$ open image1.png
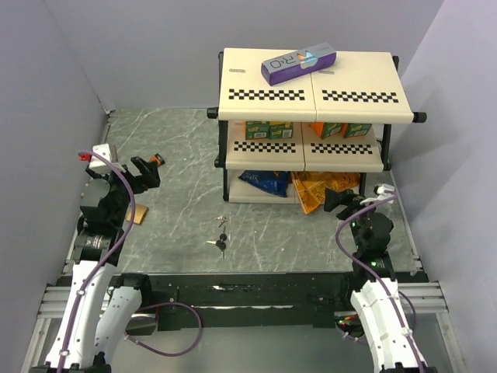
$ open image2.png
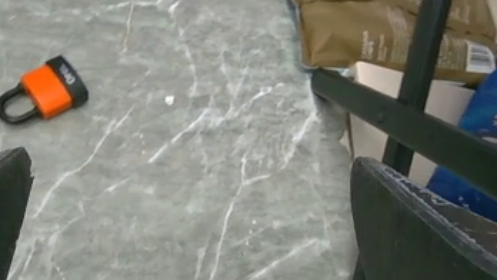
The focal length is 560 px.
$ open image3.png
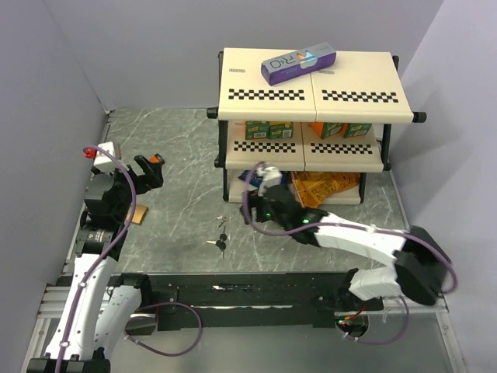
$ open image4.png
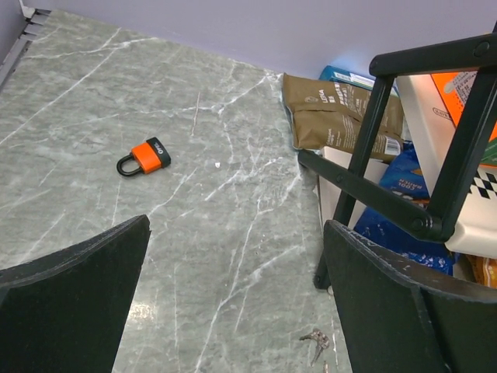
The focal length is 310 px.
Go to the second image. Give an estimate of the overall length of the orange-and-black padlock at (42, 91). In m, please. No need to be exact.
0.07

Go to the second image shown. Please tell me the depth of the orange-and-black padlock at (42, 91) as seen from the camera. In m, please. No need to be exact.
0.46

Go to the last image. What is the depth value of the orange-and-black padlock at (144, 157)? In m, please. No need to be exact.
0.43

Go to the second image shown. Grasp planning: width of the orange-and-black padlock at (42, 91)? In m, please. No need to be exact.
0.04

